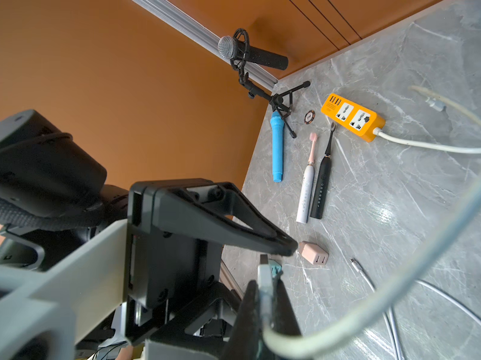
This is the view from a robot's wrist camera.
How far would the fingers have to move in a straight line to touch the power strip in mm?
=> 401 mm away.
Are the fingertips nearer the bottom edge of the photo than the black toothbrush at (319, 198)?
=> Yes.
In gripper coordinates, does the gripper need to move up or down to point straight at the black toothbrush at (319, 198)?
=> Move the gripper down.
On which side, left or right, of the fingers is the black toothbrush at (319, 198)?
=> I'm going with right.
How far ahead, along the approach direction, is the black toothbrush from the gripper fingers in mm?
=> The black toothbrush: 323 mm.
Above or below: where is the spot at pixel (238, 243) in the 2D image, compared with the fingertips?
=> In the 2D image, the spot at pixel (238, 243) is above the fingertips.
